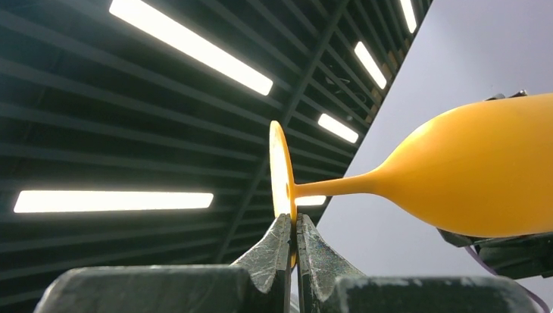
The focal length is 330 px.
How far does the camera sit from the spot at pixel (223, 66)? Report lengths in m. Return JSON.
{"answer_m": 1.8}
Farther one, the spot at pixel (151, 170) or the spot at pixel (338, 43)? Return JSON.
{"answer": "spot at pixel (338, 43)"}
How far does the spot at pixel (156, 15) lie from the point of view of this shot? Report lengths in m. Return JSON.
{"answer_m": 1.4}
Q: distance between the spot at pixel (102, 262) and the spot at pixel (223, 66)? Report lengths in m. Return JSON.
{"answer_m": 1.3}
How far does the camera sit from the spot at pixel (254, 132)? Report lengths in m. Return JSON.
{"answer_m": 2.4}
Please tell me the depth of the spot at pixel (102, 262) as seen from the camera. Report lengths in m. Return JSON.
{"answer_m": 1.9}
